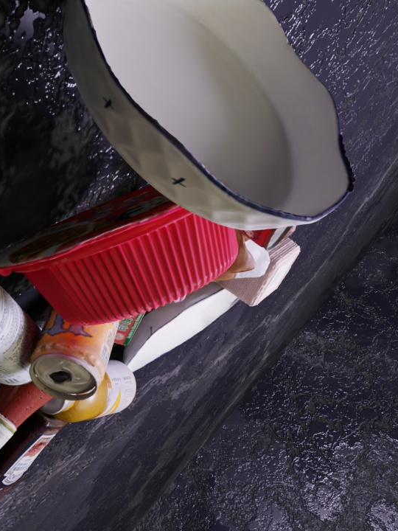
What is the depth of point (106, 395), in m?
0.760
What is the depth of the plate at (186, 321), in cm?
95.6
